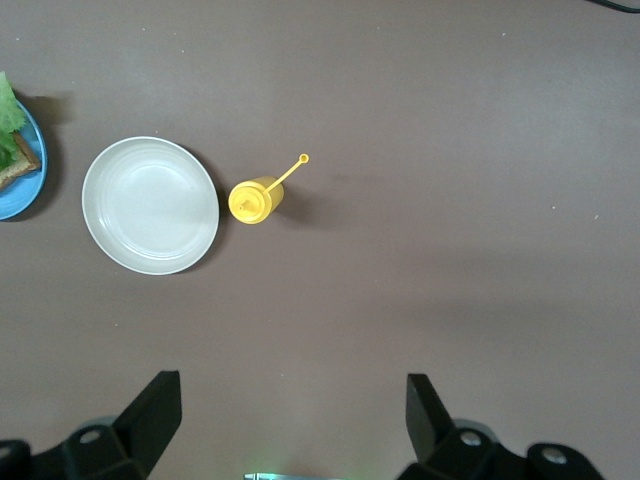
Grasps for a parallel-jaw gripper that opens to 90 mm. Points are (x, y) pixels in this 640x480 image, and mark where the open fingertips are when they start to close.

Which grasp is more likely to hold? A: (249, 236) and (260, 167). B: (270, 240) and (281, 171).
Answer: A

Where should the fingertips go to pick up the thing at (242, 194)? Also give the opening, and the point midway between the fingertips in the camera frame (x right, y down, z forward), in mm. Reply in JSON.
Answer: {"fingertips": [[236, 174], [268, 227]], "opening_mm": 68, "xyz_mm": [-79, -45, 437]}

